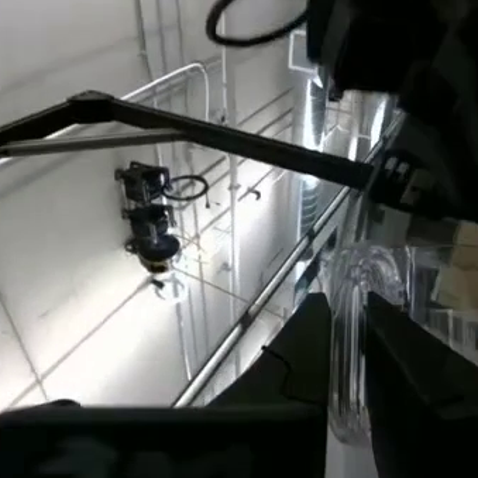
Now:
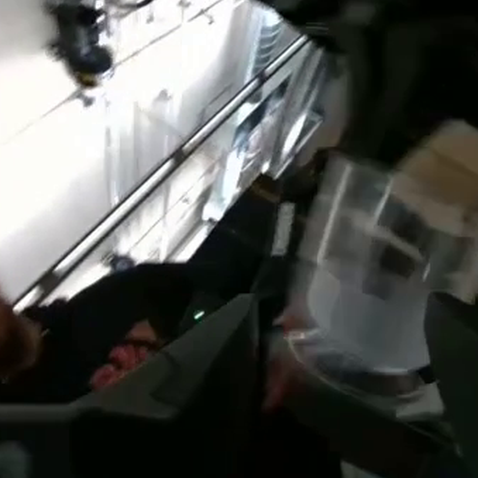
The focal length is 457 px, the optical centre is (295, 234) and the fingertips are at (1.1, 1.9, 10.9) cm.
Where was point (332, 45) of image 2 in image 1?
[368, 190]
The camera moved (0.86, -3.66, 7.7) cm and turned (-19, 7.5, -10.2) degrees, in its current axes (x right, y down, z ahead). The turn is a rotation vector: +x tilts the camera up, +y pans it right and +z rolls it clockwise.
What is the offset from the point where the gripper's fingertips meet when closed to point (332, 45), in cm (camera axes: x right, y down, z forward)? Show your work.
Same point in image 1: (368, 190)
Lens distortion: small
With the camera's turn undone = (368, 190) rotated by (19, -7.5, 10.2) degrees = (332, 38)
Disparity in y = 38 - 45 = -7 px, too small to triangulate
Depth ≈ 27.4 cm
Right of the camera = (x - centre x) · depth / focal length = (332 - 295) · 27.4 / 457 = 2.2 cm
Down from the camera = (y - centre y) · depth / focal length = (45 - 234) · 27.4 / 457 = -11.3 cm
Offset = (right, down, depth) - fingertips = (2.2, -11.3, 27.4) - (1.1, 1.9, 10.9) = (1.1, -13.2, 16.5) cm
Would closing now pinch that exact spot? no
